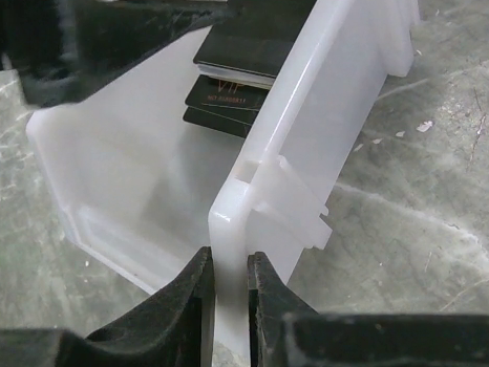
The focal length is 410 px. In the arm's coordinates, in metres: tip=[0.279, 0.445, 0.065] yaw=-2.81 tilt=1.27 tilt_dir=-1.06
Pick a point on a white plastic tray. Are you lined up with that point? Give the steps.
White plastic tray: pixel (150, 187)
Spot straight below the gripper: (241, 254)
Offset right in the image ≈ -0.080 m
Offset up in the image ≈ 0.054 m
Image right, in the arm's axes = (cos(yaw), sin(yaw)) = (cos(-2.81), sin(-2.81)) = (-0.946, -0.326)
Image up, in the arm's axes = (-sin(yaw), cos(yaw)) = (0.326, -0.946)
Move = offset right × image right + offset up × image up = -0.080 × (-0.946, -0.326) + 0.054 × (0.326, -0.946) = (0.093, -0.025) m
Target = tip + move = (0.279, 0.445) + (0.093, -0.025) = (0.372, 0.420) m
Length of the move = √(0.093² + (-0.025)²) = 0.096 m
Lined up (within 0.02 m)? 0.096 ≥ 0.02, so no
